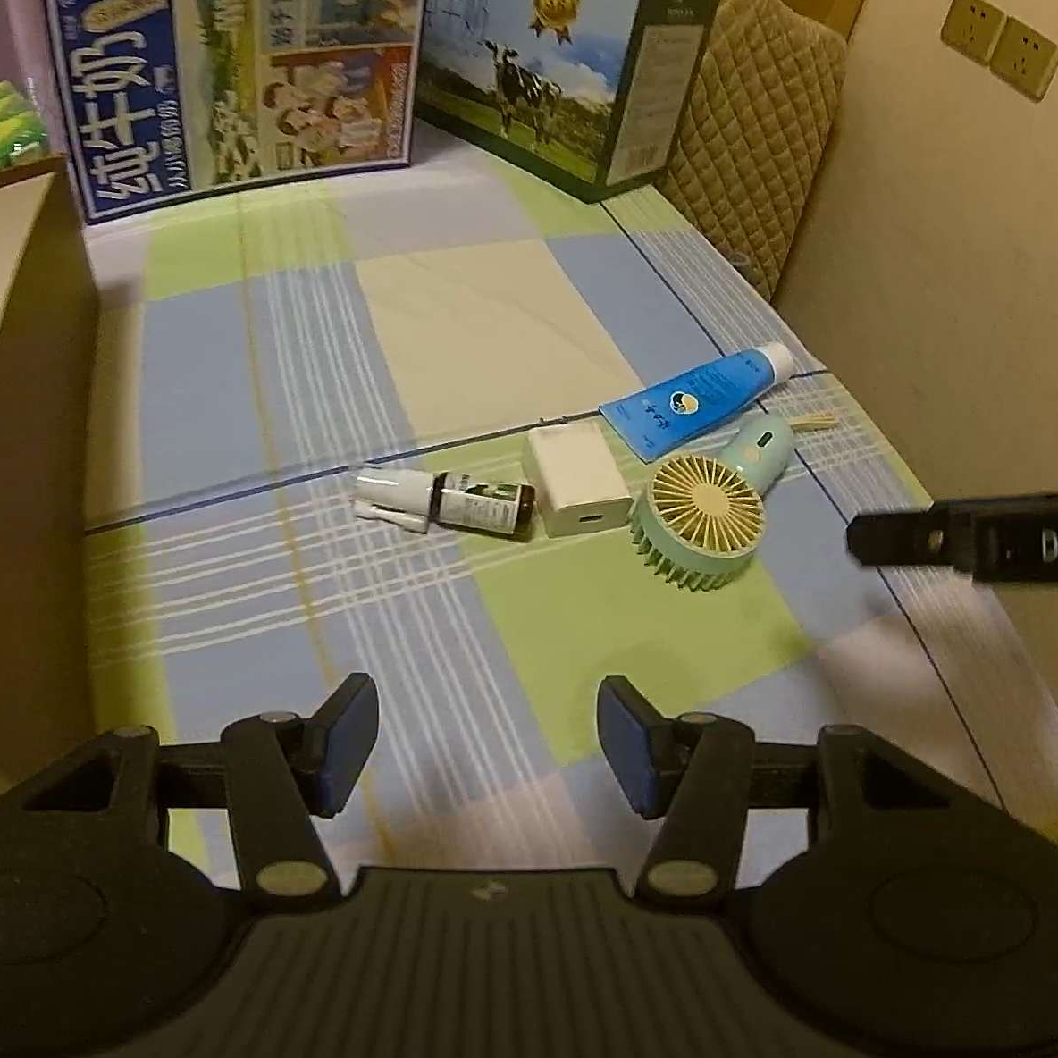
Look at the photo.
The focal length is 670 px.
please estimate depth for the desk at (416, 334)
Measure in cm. 39.3 centimetres
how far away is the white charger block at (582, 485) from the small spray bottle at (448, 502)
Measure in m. 0.064 metres
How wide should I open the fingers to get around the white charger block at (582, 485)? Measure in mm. 44 millimetres
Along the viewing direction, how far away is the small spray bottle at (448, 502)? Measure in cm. 30.7 centimetres
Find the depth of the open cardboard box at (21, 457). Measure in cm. 21.5 centimetres
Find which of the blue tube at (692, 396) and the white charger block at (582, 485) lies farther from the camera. The blue tube
